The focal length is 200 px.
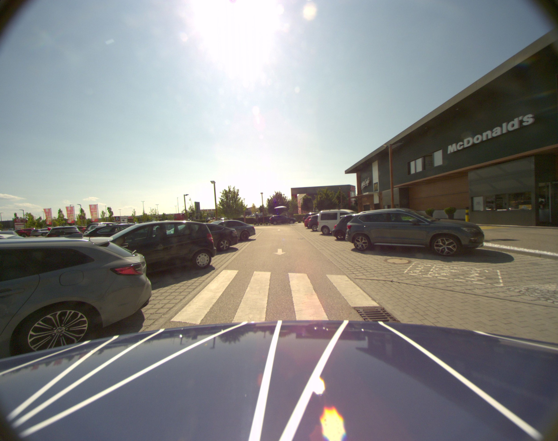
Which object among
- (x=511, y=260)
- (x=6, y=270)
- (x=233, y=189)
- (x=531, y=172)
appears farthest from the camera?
(x=233, y=189)

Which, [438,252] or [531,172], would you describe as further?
[531,172]

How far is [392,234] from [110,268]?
7778 mm

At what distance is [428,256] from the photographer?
6.95m

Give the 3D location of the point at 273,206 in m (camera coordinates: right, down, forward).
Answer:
(-1.29, -3.24, 40.23)

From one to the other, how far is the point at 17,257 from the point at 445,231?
355 inches

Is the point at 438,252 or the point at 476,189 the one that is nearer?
the point at 438,252

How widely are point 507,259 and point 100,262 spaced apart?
9991mm

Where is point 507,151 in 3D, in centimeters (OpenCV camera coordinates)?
(1459, -458, 1257)

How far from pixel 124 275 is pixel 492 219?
18.8m

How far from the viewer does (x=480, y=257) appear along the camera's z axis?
6.37 meters

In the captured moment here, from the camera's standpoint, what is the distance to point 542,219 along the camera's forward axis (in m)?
11.7

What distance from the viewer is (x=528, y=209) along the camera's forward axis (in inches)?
429

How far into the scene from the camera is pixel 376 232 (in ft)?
24.4

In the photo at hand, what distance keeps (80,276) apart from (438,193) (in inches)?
929

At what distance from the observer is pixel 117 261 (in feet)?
10.3

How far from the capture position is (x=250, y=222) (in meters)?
41.1

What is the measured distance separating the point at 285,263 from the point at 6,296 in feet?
20.2

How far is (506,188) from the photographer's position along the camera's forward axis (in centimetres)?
1178

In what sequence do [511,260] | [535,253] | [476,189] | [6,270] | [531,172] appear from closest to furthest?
[6,270], [511,260], [535,253], [531,172], [476,189]

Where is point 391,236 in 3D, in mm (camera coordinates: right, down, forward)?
(4011, 505, 7047)

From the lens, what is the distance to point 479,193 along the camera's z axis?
43.8 feet

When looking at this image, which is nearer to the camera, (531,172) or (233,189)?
(531,172)
